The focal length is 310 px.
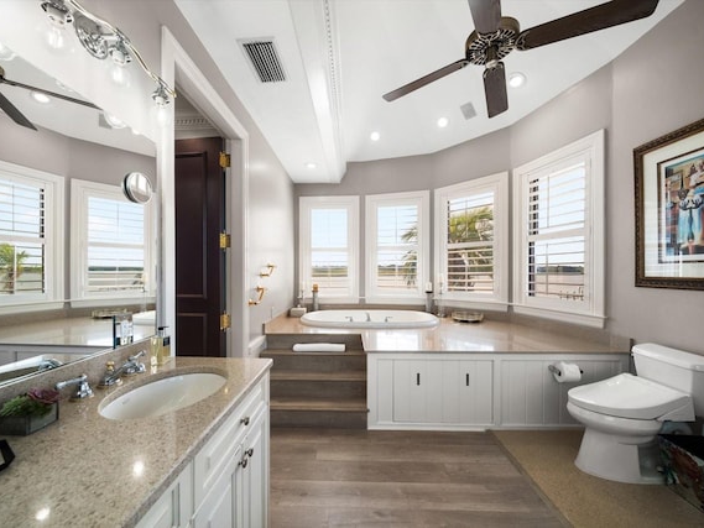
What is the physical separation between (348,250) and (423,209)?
1209 mm

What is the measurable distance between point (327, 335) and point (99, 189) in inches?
90.7

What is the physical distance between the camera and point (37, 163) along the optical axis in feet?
2.94

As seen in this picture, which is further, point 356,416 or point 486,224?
point 486,224

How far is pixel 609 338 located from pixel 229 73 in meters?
3.52

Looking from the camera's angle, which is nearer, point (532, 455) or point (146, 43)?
point (146, 43)

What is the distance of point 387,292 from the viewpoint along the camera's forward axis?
4427mm

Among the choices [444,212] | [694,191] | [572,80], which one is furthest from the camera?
[444,212]

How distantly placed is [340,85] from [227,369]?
219 cm

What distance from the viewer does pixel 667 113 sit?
217cm

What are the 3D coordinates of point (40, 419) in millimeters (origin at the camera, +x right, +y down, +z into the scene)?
(-826, 413, 788)

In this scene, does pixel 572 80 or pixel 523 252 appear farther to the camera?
pixel 523 252

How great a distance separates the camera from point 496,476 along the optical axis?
6.55ft

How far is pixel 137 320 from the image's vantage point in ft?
4.37

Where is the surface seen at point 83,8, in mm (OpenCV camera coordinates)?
(-937, -892, 1043)

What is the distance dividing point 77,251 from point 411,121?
139 inches

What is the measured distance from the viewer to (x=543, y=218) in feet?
10.4

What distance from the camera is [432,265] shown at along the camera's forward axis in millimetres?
4296

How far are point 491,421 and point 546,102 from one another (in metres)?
3.01

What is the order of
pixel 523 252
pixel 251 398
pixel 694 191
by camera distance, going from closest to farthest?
pixel 251 398, pixel 694 191, pixel 523 252

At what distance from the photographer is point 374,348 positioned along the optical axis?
8.48 feet

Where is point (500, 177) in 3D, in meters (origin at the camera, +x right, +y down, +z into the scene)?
(1.69, -0.99, 3.60)

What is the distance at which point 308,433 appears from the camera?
245 cm
